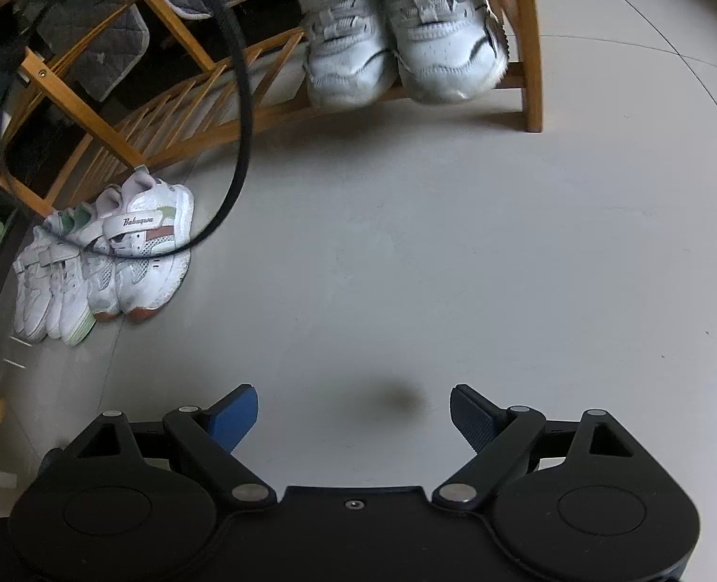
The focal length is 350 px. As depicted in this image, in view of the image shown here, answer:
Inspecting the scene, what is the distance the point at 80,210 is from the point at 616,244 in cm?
53.8

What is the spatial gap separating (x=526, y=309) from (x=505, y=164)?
10.4cm

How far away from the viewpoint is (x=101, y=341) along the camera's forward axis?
0.322m

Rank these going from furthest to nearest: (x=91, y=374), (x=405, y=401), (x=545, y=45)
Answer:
1. (x=91, y=374)
2. (x=545, y=45)
3. (x=405, y=401)

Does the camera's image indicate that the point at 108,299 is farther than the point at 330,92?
Yes

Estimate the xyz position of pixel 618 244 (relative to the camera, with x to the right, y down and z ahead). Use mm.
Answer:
(150, -29, 163)

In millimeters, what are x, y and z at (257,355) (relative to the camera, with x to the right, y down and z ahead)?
(-69, 44, 230)

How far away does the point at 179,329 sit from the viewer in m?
0.274

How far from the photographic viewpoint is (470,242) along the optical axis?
202mm

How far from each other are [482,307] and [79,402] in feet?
1.422

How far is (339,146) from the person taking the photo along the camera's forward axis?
11.11 inches

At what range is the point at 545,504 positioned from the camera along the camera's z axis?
47 millimetres

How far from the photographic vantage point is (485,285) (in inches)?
7.41

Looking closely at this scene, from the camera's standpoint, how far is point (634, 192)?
16.9 centimetres

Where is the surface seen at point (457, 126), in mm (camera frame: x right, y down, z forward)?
(75, -126, 243)

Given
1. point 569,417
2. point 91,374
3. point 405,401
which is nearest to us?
point 569,417

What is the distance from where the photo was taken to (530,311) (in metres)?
0.172

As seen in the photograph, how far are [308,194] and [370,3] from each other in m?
0.155

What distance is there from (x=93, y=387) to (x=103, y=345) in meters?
0.050

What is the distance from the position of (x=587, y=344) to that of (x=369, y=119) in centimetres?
24.4

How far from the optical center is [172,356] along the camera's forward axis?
26.5 centimetres

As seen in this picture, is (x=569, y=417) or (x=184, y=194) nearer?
(x=569, y=417)

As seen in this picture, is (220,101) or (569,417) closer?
(569,417)
